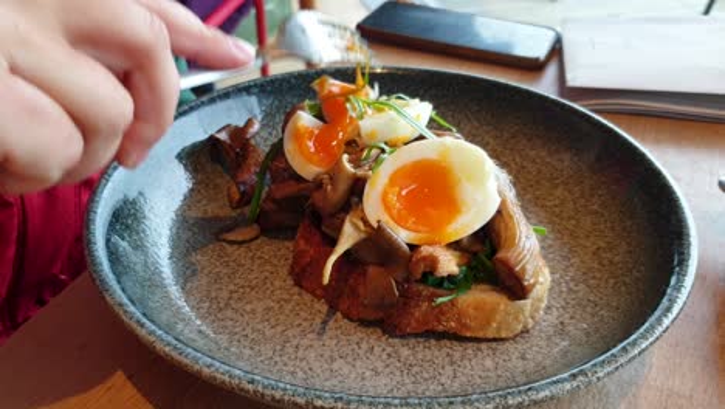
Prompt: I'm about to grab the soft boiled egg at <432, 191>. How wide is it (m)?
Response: 0.043m

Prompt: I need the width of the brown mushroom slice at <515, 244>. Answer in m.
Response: 0.017m

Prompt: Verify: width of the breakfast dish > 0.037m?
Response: Yes

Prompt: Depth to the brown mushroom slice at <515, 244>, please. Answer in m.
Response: 0.428m

